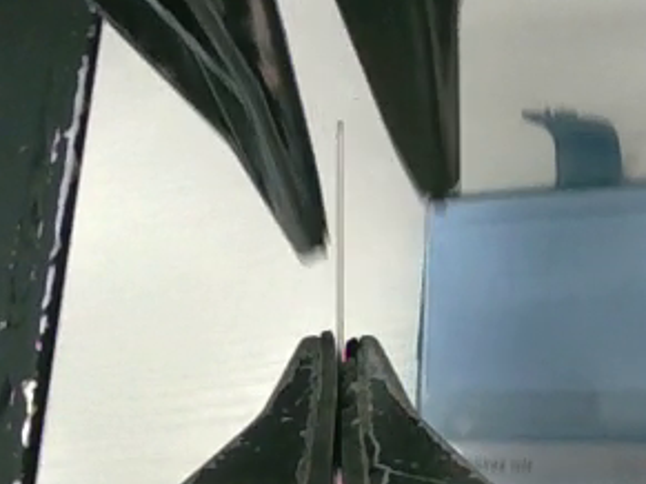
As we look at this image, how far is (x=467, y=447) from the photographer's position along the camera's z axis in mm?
276

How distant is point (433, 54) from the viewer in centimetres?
17.5

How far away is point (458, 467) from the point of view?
0.092m

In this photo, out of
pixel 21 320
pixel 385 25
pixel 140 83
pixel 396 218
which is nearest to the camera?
pixel 385 25

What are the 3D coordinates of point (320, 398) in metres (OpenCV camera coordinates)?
(0.000, 0.018, 0.113)

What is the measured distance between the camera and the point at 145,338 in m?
0.342

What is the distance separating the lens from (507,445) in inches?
10.70

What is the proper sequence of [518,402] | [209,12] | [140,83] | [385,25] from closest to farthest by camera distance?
[209,12] → [385,25] → [518,402] → [140,83]

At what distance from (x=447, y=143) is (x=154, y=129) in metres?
0.219

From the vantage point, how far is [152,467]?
318 millimetres

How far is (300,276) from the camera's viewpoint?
33.1 cm

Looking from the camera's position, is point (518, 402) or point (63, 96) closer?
point (518, 402)

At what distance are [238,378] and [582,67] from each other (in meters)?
0.159

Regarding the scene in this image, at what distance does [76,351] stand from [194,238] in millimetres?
59

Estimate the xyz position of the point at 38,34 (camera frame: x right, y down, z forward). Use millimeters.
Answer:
(-126, -92, 430)

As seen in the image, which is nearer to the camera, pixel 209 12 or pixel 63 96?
pixel 209 12

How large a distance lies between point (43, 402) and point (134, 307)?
0.046m

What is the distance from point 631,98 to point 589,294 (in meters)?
0.076

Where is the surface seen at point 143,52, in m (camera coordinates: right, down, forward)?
(-0.037, -0.039, 0.199)

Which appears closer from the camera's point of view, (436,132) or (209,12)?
(209,12)

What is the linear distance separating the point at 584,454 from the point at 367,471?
18.8 centimetres

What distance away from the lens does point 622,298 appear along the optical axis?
10.98 inches

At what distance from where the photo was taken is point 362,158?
343 millimetres
